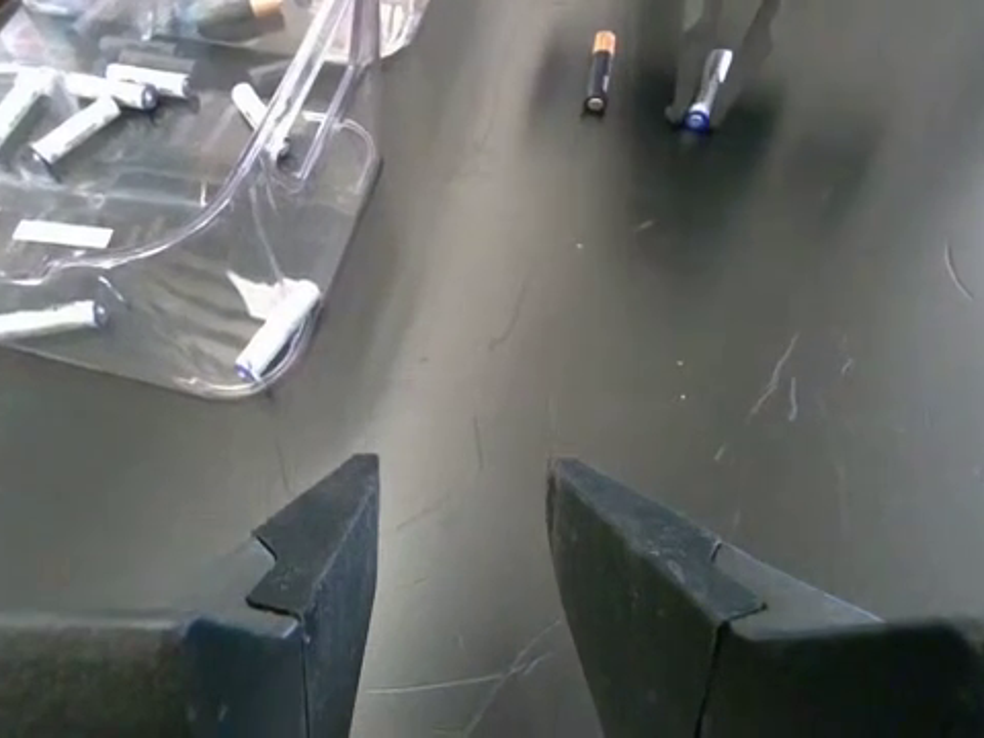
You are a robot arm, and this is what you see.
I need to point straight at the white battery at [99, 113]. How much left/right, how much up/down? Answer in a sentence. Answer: Correction is 155mm to the left and 66mm up.
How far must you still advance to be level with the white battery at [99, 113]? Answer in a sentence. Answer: The white battery at [99, 113] is 239mm ahead.
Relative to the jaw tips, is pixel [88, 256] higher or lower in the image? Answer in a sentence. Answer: In the image, pixel [88, 256] appears higher than the jaw tips.
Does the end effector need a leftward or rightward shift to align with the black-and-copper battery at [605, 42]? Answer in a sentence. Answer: It's right for the black-and-copper battery at [605, 42].
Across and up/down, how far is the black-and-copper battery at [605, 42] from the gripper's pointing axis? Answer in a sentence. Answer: It's 87mm to the right and 99mm up.
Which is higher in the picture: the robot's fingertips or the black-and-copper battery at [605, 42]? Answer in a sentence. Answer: In the picture, the black-and-copper battery at [605, 42] appears higher than the robot's fingertips.
